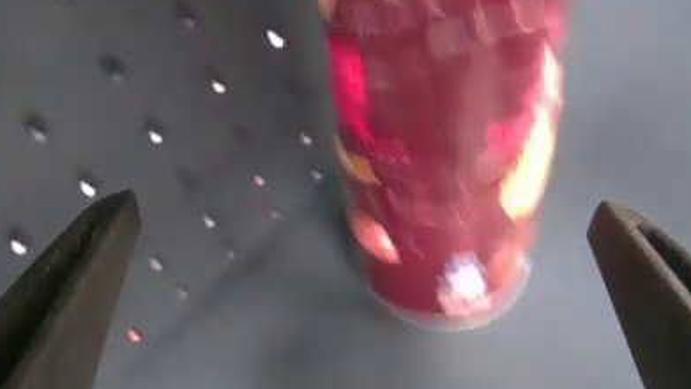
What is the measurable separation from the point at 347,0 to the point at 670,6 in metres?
0.247

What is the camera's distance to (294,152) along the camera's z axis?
232 mm

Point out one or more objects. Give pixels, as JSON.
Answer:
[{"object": "back can", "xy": [451, 119]}]

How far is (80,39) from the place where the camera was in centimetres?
14.3

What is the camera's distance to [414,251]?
18.9 cm

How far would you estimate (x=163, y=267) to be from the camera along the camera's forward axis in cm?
20.9

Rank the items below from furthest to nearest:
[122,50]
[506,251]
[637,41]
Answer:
1. [637,41]
2. [506,251]
3. [122,50]

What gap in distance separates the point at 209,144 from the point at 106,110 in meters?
0.041

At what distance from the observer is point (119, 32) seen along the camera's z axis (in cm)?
15.0

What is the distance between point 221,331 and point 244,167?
0.220 feet

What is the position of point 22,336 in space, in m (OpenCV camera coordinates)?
(-0.049, 0.021, 0.083)

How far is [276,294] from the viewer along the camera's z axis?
0.234 metres

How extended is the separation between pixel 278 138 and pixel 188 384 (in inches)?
3.94

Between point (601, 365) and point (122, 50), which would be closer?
point (122, 50)

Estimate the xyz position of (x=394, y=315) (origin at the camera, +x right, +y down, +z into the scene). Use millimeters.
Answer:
(19, 47, 222)

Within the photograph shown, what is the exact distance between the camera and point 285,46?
0.644ft

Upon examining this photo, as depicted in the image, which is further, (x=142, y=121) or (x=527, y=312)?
(x=527, y=312)

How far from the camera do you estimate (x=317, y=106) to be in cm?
22.7
